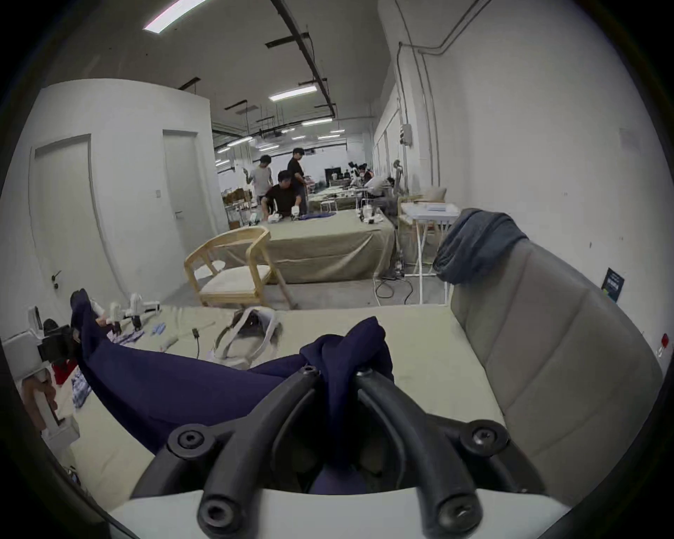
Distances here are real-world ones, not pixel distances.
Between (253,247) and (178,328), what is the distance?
67.2 cm

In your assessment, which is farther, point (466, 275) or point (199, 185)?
point (199, 185)

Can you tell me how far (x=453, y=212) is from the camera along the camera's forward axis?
1115 millimetres

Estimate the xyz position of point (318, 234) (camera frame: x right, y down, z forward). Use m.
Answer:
(-0.162, -0.319, 1.751)

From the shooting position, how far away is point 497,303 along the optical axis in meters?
0.344

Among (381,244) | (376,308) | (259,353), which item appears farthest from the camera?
(381,244)

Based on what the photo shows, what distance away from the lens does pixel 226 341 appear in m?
0.562

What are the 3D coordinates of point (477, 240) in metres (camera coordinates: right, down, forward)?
(0.320, -0.067, 0.379)

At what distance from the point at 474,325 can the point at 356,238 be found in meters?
1.406

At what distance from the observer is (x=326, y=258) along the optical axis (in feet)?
5.998

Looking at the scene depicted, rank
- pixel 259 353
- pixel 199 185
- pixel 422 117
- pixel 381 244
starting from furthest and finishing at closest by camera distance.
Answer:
1. pixel 199 185
2. pixel 422 117
3. pixel 381 244
4. pixel 259 353

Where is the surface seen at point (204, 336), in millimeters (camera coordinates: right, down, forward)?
(-564, 281, 695)

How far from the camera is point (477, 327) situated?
1.399 ft

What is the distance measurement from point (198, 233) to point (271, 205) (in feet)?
4.846

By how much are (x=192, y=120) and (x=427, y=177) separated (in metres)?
4.346

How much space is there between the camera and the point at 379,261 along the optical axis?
186.3cm

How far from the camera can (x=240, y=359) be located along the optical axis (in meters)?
0.543

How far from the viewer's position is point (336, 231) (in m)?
1.777

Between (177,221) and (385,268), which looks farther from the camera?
(177,221)

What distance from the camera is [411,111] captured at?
237.8 cm

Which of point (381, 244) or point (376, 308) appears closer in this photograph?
point (376, 308)

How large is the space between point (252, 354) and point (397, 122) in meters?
3.645

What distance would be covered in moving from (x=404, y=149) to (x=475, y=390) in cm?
336.3
